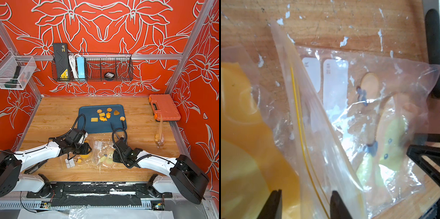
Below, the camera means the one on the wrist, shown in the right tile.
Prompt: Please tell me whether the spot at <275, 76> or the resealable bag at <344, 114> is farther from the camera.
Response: The resealable bag at <344, 114>.

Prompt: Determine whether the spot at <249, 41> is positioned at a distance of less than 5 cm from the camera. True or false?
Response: False

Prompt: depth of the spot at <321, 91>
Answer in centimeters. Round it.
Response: I'd estimate 13 cm.

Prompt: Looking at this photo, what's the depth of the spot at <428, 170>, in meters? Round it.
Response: Its depth is about 0.21 m.

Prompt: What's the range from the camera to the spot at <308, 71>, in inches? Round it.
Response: I'd estimate 5 in.

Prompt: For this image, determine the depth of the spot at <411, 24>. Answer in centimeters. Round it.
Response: About 20 cm from the camera.

